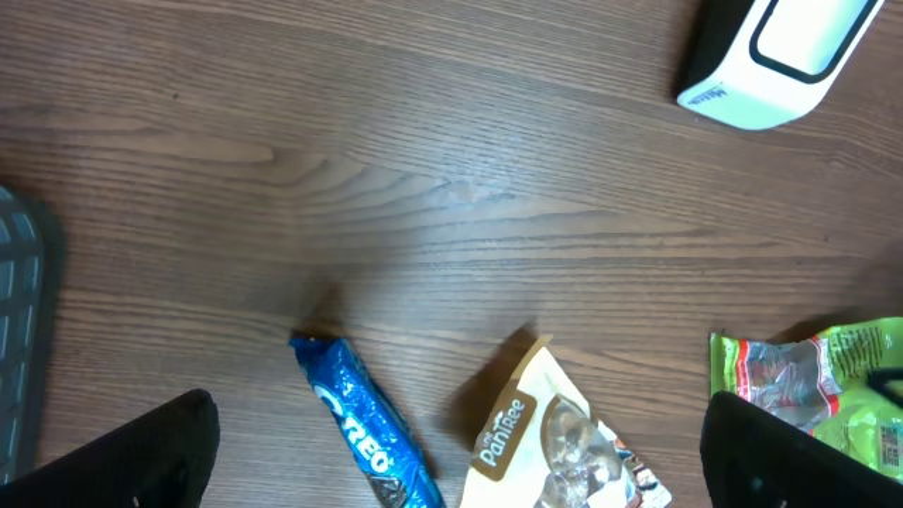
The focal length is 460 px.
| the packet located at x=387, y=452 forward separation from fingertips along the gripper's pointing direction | 169 millimetres |
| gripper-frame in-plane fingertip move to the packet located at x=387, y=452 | 48 millimetres to the left, 207 millimetres down |
